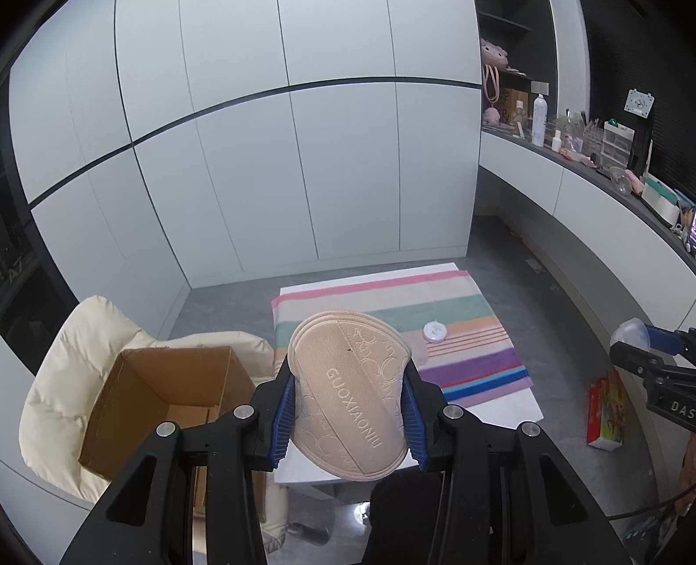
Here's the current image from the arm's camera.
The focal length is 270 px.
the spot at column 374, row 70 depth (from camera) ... 91.4 cm.
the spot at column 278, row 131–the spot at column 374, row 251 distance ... 83.4 cm.
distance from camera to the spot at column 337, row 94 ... 98.4 cm.
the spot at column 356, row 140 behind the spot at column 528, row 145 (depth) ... 34.7 cm.
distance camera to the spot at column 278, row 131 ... 107.2 cm.
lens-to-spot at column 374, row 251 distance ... 153.0 cm.
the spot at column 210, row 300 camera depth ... 149.1 cm.
